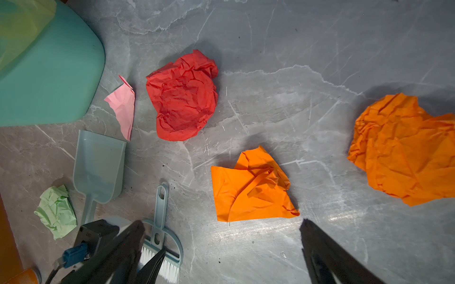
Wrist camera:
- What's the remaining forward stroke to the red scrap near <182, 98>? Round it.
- 16 cm
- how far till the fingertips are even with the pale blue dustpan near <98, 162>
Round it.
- 21 cm
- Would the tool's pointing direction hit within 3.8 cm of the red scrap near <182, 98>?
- no
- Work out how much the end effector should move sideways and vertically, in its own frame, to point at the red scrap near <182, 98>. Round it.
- 5 cm left, then 3 cm up
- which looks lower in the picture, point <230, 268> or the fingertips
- point <230, 268>
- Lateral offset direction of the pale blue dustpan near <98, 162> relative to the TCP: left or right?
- left
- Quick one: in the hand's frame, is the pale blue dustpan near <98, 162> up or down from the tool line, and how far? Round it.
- 10 cm down
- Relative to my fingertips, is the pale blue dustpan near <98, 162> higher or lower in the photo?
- higher
